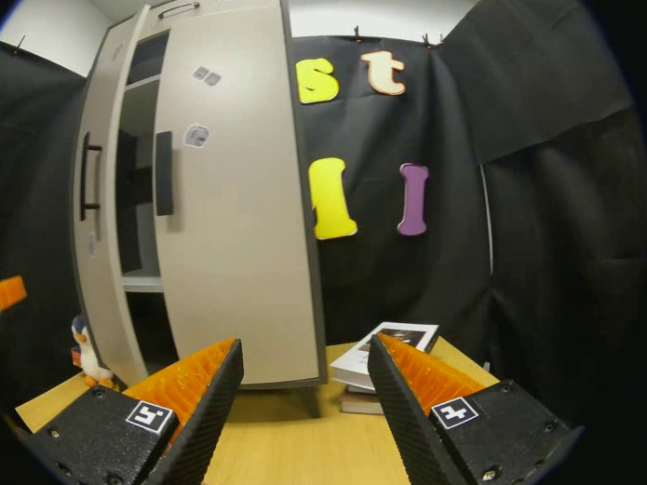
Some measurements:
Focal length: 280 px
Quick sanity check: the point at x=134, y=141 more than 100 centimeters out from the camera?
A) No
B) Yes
A
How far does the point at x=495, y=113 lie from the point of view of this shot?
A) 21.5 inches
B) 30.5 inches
B
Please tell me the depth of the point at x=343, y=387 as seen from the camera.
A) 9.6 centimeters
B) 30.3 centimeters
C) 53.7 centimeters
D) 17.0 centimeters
C
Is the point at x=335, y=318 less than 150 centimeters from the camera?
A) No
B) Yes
B
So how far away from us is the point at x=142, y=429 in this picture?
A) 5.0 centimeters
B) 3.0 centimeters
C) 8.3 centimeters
A
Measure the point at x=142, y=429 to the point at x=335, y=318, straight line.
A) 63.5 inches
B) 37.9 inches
B
